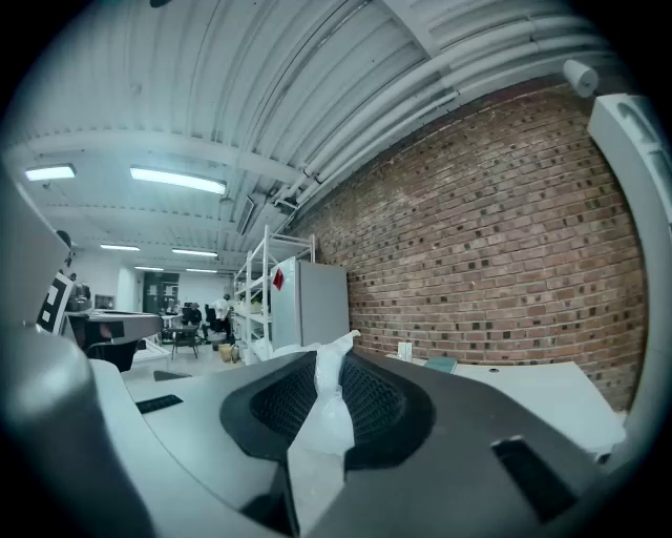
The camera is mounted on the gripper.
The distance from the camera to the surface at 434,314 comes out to 0.926 metres.
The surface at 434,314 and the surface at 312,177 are 1.864 metres apart.
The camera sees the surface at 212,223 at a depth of 2.773 metres.
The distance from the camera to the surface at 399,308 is 1.127 metres.
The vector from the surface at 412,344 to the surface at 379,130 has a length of 1.709 metres.
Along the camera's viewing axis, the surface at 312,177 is 1.721 metres out.
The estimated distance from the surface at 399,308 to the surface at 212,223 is 3.667 metres.
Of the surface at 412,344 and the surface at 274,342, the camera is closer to the surface at 412,344.
